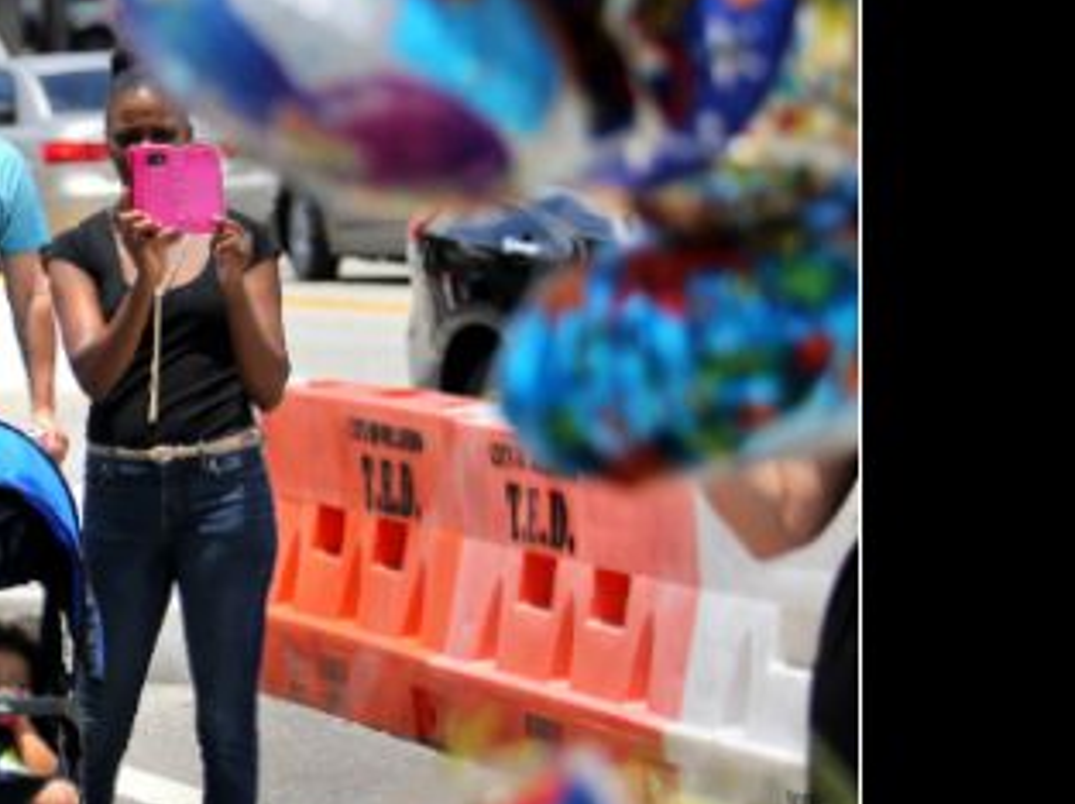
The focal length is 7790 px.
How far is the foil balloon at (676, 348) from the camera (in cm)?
621.5
